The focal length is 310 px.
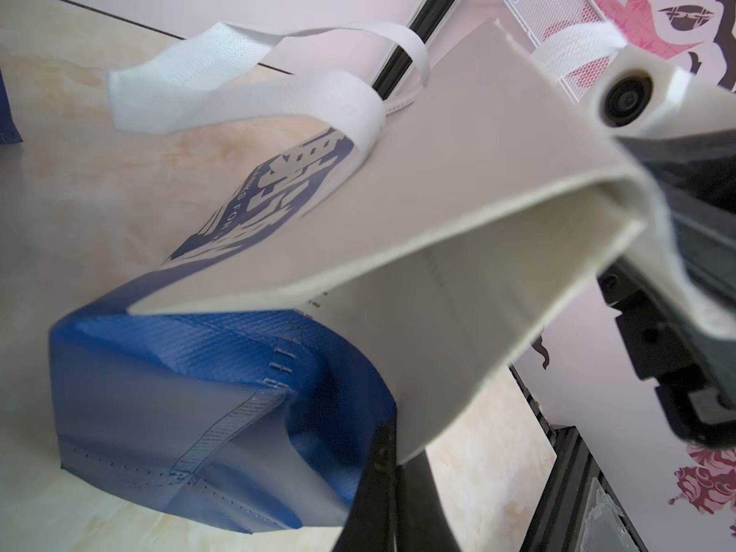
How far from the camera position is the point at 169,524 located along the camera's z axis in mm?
207

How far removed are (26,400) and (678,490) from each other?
74.0cm

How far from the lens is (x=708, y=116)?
11.0 cm

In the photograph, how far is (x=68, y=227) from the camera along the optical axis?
245 mm

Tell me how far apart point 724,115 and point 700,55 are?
40.4 cm

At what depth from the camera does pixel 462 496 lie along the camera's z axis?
0.335 metres

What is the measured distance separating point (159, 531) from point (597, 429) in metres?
0.603

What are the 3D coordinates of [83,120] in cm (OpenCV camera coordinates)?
(-25.0, -12.9, 28.7)

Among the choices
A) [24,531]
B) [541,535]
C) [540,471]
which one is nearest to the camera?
[24,531]

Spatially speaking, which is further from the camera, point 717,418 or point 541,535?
point 541,535

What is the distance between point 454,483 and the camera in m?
0.337

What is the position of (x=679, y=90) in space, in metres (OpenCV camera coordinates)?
(0.130, -0.072, 0.116)

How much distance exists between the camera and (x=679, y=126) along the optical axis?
0.118 metres

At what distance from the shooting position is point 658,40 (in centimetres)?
36.1

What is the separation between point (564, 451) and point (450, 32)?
27.83 inches

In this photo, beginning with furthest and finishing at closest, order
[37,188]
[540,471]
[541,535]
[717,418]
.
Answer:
[540,471] → [541,535] → [37,188] → [717,418]

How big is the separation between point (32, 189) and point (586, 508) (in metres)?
0.694

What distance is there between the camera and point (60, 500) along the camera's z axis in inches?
7.42

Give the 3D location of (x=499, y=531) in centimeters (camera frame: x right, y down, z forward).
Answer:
(14.7, 26.5, 34.0)

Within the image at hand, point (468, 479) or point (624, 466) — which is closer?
point (468, 479)

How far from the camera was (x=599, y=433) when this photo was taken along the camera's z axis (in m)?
0.500

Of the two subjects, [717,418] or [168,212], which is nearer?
[717,418]

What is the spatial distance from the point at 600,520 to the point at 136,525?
0.560m
